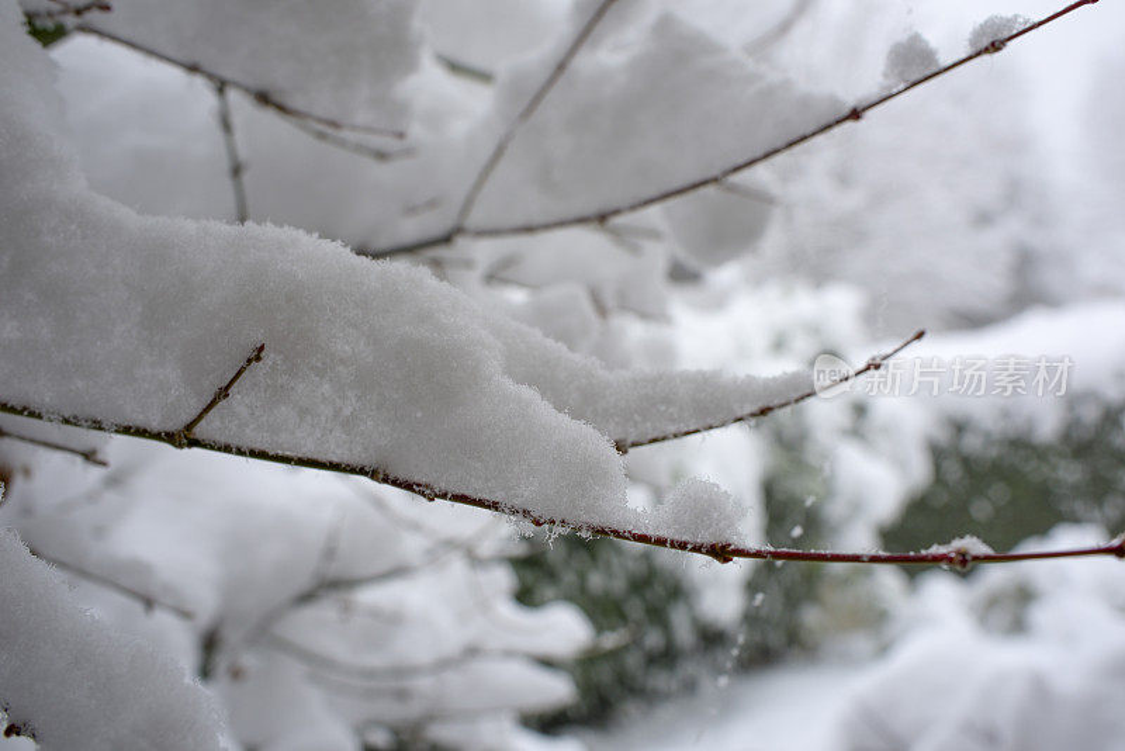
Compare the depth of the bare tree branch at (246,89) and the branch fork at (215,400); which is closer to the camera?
The branch fork

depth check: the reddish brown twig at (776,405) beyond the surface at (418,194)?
No

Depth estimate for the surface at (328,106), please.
37.4 centimetres

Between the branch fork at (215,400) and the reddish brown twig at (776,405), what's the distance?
14.6 centimetres

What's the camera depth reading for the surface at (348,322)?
23.8 centimetres

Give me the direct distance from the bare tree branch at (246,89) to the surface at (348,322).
16.4 centimetres

